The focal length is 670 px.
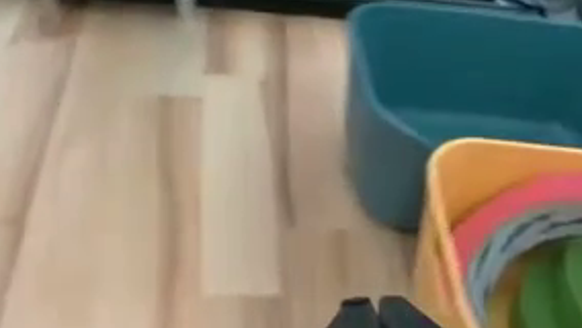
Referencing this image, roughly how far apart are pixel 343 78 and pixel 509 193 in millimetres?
207

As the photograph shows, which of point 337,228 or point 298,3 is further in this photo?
point 298,3

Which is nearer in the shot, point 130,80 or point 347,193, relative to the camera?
point 347,193

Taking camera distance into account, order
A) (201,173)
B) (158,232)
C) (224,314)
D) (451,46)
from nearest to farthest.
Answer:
1. (224,314)
2. (158,232)
3. (201,173)
4. (451,46)

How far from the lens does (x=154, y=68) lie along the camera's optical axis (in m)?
0.490

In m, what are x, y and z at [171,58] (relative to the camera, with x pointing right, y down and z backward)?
(-0.088, -0.077, -0.503)

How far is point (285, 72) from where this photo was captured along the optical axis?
0.509m

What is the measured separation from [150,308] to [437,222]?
0.478 feet

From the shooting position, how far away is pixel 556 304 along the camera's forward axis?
317mm

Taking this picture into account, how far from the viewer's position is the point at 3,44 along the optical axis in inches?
19.18

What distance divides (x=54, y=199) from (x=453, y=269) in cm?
22.7

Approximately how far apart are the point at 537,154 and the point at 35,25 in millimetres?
375

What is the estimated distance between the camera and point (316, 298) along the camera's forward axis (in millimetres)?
343

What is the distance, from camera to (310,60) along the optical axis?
1.728 ft

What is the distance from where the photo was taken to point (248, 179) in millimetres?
409

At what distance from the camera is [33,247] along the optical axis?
34.7cm

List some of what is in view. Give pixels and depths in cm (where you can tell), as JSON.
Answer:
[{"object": "pink roll", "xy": [580, 292], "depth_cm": 30.1}, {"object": "yellow bin", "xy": [453, 259]}]

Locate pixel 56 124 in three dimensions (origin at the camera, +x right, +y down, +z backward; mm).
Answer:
(-146, -24, -426)
